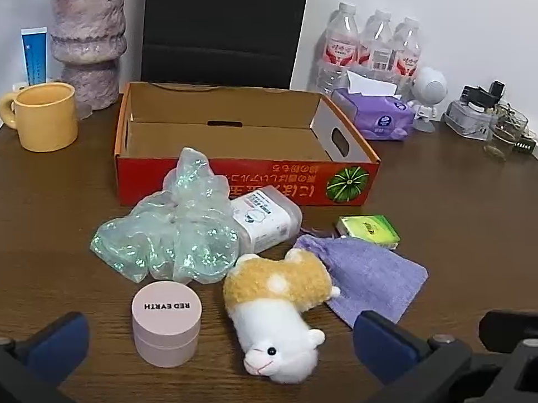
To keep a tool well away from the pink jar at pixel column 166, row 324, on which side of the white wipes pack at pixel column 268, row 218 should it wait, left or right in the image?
Right.
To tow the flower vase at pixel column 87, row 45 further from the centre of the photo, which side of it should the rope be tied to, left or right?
Left.
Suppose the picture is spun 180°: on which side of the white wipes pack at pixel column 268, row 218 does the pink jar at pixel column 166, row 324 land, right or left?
Right.
